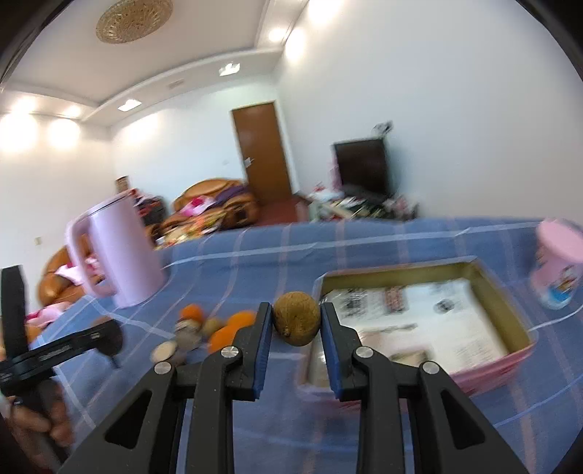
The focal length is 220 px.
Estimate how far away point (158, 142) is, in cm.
343.8
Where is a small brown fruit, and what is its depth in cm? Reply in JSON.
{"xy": [297, 323], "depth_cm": 10.6}
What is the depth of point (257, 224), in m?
3.39
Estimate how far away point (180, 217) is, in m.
3.13
